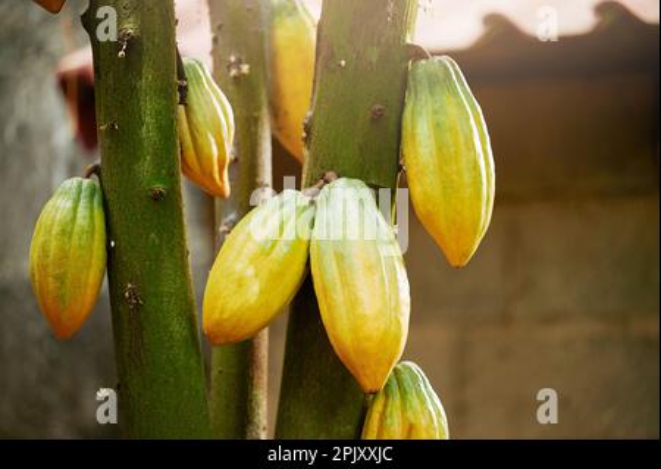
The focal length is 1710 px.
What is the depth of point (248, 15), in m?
1.697
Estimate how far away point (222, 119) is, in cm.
151.5
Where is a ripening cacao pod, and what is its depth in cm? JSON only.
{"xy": [359, 281], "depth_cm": 130.6}
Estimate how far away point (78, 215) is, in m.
1.398
